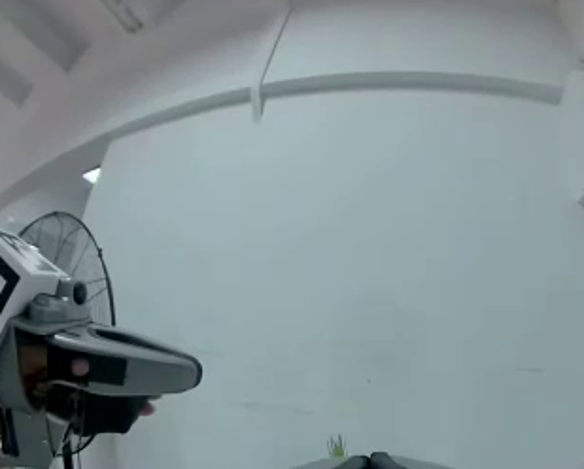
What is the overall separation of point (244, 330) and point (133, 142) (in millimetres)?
1461

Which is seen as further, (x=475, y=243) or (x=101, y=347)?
(x=475, y=243)

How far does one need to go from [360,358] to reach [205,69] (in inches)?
71.38

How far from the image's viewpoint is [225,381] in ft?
3.248

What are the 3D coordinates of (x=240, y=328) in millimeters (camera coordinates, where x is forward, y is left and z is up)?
(1045, 200, -340)

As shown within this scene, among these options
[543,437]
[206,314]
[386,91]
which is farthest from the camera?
[386,91]

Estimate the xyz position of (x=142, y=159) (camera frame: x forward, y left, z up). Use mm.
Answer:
(1682, 865, 450)

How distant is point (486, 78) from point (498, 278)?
913mm

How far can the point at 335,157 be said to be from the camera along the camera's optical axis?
1184 mm

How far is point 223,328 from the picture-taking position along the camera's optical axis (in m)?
1.073

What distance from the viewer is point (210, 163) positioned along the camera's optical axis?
4.703 ft

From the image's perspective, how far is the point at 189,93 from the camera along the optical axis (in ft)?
5.455

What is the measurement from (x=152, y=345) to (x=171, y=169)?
4.795 feet

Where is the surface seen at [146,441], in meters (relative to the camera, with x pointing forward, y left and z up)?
(1.026, 0.694, -0.842)

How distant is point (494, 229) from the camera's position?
84.4 centimetres

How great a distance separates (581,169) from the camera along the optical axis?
75.8 centimetres

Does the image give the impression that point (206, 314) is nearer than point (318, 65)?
Yes

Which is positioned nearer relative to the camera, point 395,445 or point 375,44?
point 395,445

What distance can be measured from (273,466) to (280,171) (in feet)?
3.775

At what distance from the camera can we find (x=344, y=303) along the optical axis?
93.6 cm

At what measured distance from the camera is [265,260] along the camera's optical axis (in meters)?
1.114

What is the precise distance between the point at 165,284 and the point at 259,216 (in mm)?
519

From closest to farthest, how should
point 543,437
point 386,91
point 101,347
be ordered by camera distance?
point 101,347 < point 543,437 < point 386,91
